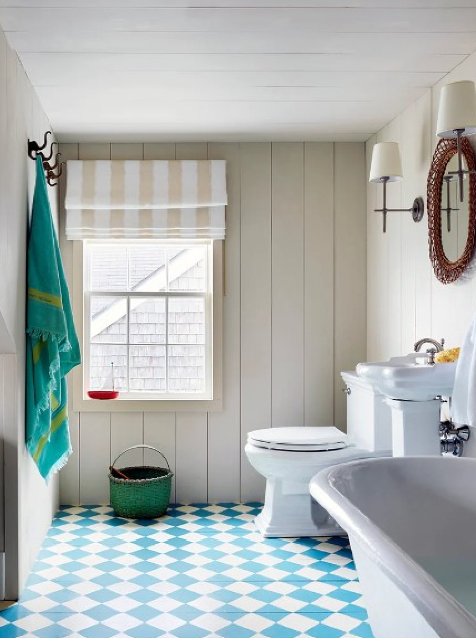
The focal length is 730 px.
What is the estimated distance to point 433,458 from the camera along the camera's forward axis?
240cm

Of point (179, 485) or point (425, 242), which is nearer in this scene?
point (425, 242)

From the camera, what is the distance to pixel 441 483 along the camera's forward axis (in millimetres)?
2370

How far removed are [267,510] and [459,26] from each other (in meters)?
2.55

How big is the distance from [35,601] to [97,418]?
63.3 inches

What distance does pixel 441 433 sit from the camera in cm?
319

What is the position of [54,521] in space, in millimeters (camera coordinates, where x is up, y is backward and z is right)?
(-1163, -4146, -1055)

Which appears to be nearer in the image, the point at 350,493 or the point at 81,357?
the point at 350,493

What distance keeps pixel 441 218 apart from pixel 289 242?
134 cm

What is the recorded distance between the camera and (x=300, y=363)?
15.1 feet

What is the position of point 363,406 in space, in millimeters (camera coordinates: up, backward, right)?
(-480, -4009, 685)

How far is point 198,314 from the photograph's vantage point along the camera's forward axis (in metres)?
4.60

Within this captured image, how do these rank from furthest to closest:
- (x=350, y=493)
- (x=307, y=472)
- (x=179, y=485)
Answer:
(x=179, y=485) > (x=307, y=472) > (x=350, y=493)

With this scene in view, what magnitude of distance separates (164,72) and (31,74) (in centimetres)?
61

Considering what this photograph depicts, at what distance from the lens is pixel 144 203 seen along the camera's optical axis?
441 cm

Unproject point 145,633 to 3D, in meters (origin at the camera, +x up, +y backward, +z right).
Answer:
(-1.17, -2.70, -0.35)

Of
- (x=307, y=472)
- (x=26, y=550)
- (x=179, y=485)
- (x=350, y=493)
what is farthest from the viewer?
(x=179, y=485)

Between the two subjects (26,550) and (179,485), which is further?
(179,485)

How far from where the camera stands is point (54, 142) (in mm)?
4241

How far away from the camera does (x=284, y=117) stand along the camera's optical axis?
13.3ft

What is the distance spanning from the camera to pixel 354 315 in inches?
182

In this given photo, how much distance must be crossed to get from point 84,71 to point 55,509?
250 centimetres

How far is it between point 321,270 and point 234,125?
1056mm
